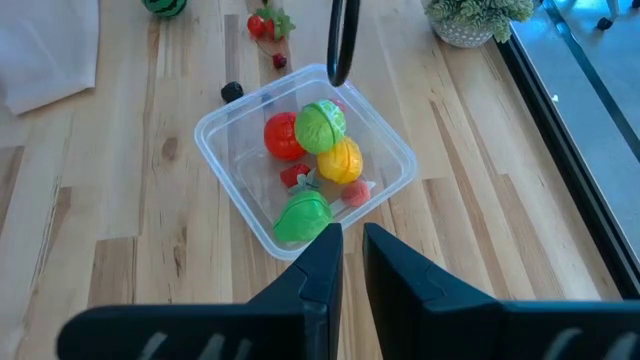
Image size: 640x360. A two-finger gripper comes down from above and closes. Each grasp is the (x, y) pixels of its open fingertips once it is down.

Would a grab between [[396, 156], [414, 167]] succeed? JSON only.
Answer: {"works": false, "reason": "slips"}

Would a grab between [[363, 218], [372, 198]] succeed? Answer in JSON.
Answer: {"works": false, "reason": "too_narrow"}

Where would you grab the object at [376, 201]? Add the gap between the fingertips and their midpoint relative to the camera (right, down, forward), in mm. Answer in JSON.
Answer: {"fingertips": [[385, 165], [425, 192]], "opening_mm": 56, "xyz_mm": [98, -3, 382]}

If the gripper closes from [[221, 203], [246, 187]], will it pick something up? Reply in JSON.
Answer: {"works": true}

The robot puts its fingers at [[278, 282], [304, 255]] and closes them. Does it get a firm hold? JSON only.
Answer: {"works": false, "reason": "misses"}

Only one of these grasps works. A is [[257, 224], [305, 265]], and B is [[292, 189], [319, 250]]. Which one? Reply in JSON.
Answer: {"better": "B", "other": "slips"}

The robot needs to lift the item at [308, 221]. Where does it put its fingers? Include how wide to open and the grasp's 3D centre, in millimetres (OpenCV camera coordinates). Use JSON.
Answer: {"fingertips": [[277, 202], [325, 240]], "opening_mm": 62, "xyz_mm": [-22, 41, 329]}

